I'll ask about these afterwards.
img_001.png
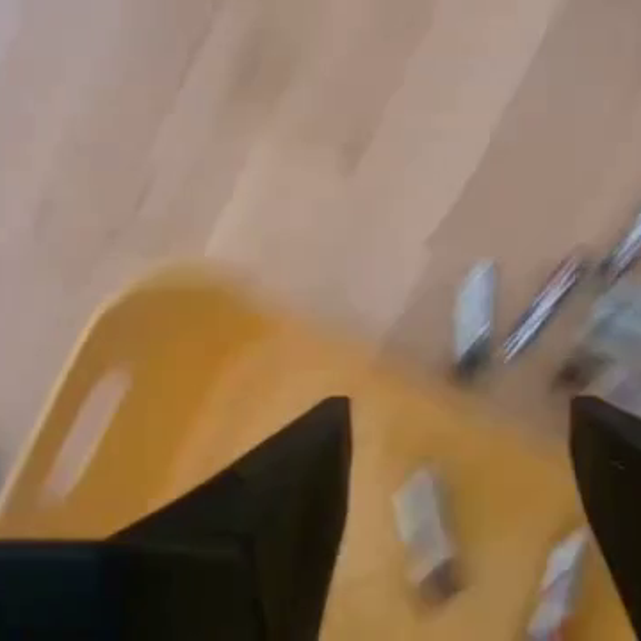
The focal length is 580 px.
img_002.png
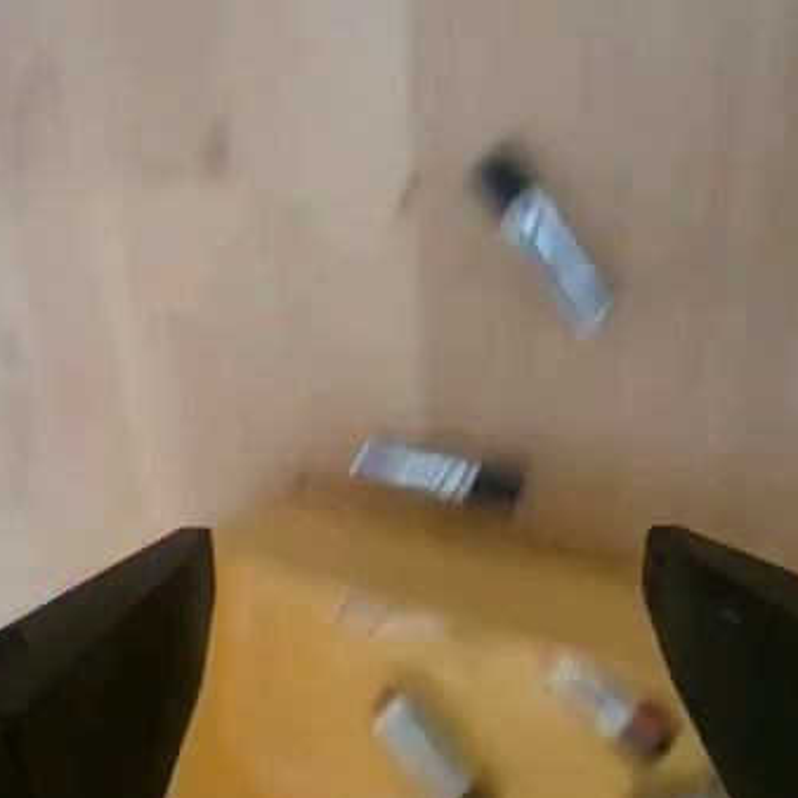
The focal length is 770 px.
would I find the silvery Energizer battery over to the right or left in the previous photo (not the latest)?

Right.

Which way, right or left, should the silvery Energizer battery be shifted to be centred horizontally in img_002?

Left.

